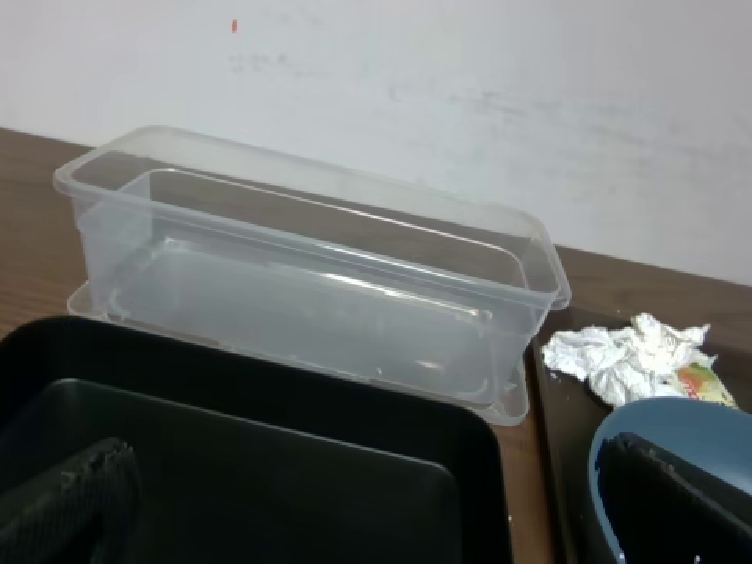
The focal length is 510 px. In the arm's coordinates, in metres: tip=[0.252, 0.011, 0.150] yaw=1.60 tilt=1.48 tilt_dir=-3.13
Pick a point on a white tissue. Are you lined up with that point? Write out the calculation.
White tissue: pixel (629, 359)
Where the gripper would land if lowered vertically: below the image
Offset right in the image ~ 0.242 m
Offset up in the image ~ 0.249 m
Image right, in the arm's axes = (cos(yaw), sin(yaw)) = (cos(1.60), sin(1.60)) = (-0.029, 1.000)
Image up, in the arm's axes = (-sin(yaw), cos(yaw)) = (-1.000, -0.029)
Move = offset right * image right + offset up * image up = 0.242 * (-0.029, 1.000) + 0.249 * (-1.000, -0.029) = (-0.256, 0.235) m
New position = tip + move = (0.252, 0.011) + (-0.256, 0.235) = (-0.004, 0.246) m
Length of the move = sqrt((-0.256)**2 + 0.235**2) = 0.348 m
Lined up (within 0.02 m)? 0.348 >= 0.02, so no
